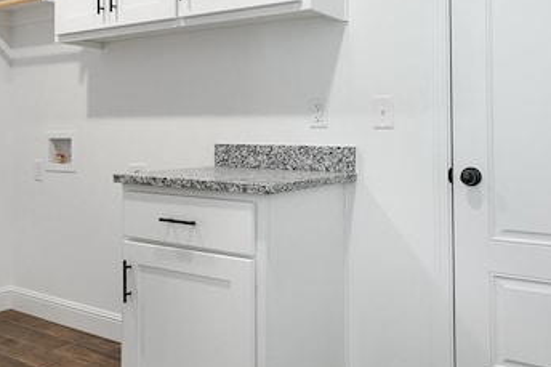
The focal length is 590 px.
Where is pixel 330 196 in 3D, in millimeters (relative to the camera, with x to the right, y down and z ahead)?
(201, 45, 2295)

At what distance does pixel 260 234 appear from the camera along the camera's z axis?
1.87 meters

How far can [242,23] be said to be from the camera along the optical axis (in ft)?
8.02

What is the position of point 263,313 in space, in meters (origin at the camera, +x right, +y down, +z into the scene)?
(-0.04, 0.40, 1.89)

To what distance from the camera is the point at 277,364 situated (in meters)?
1.96

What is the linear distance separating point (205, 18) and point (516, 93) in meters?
1.15

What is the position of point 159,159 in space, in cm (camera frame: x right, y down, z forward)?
(-59, -12, 292)

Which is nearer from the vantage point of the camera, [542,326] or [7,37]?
[542,326]

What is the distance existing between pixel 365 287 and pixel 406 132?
0.62 metres

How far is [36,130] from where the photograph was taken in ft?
11.2

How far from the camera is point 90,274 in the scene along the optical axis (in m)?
3.23

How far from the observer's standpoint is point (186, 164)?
282cm

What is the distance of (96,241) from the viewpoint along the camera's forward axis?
10.5 ft

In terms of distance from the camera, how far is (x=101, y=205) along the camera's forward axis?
3169 mm

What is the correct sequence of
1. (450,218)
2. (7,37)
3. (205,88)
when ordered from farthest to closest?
1. (7,37)
2. (205,88)
3. (450,218)

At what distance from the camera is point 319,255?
223 centimetres

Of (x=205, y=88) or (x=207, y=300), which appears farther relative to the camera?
(x=205, y=88)

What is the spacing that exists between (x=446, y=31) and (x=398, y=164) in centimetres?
51

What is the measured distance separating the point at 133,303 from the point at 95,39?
1338 mm

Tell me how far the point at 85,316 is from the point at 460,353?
1.97 metres

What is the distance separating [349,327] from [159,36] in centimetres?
159

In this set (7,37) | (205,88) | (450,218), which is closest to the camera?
(450,218)

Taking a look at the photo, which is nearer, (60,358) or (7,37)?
(60,358)
